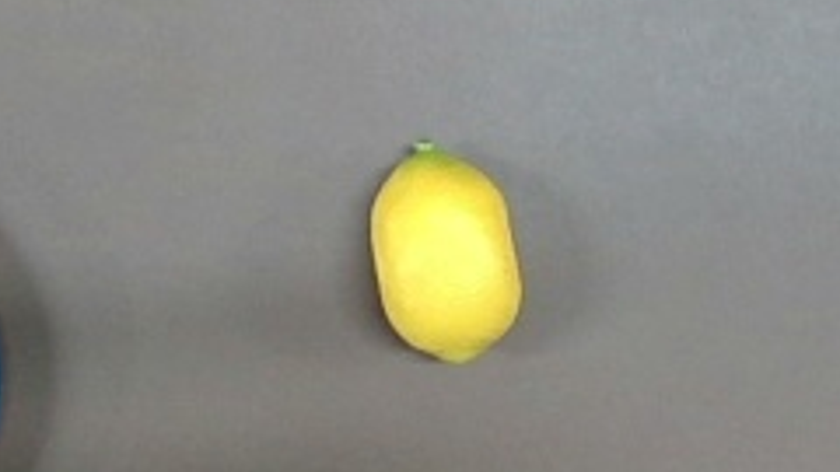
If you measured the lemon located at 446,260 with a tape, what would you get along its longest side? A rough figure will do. I make the lemon located at 446,260 about 9 centimetres.
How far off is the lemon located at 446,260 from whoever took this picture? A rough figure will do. It's about 54 centimetres away.
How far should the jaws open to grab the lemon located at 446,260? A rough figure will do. The lemon located at 446,260: about 6 centimetres.
